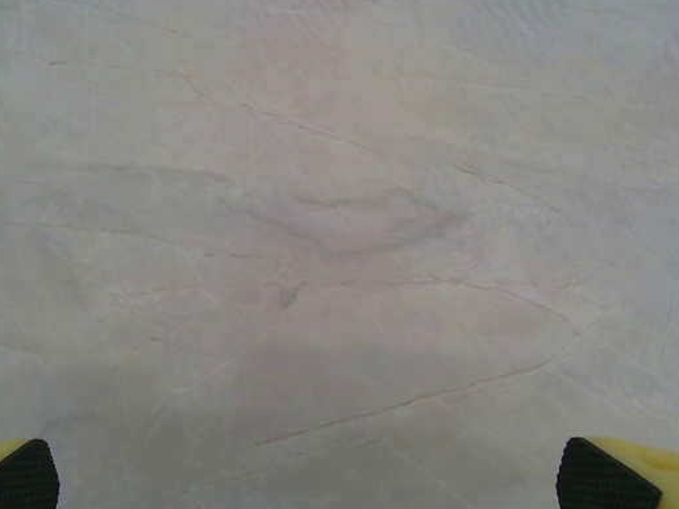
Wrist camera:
* **camera range to the surface at (650,272):** 21.0 cm
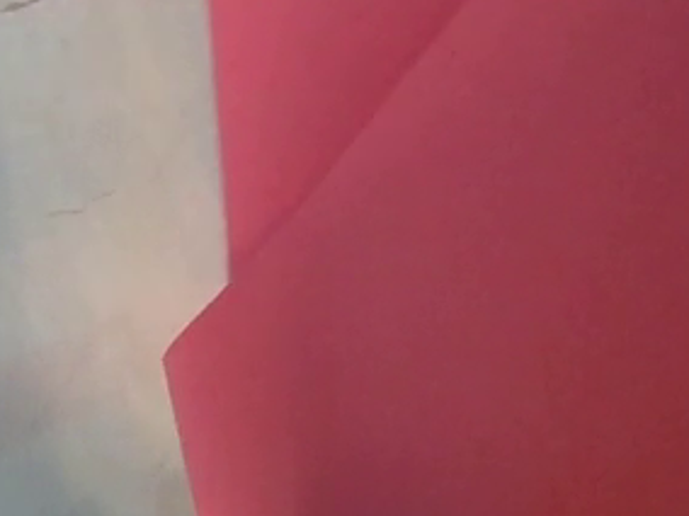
* **camera range to the surface at (457,56):** 8.0 cm
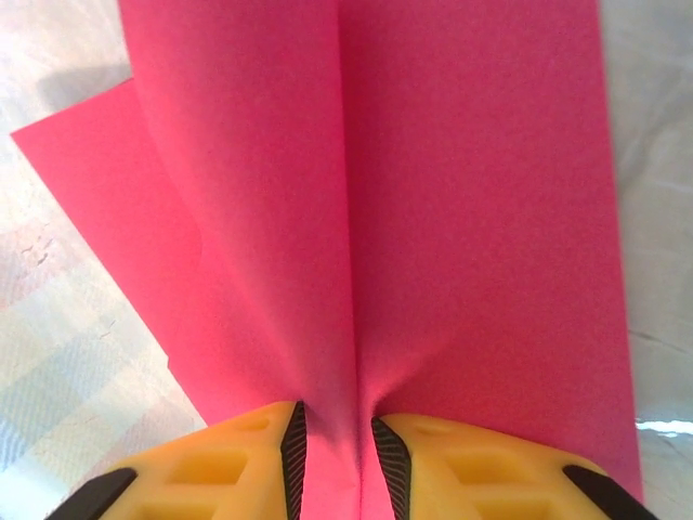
* **camera range to the surface at (335,410):** 8.6 cm
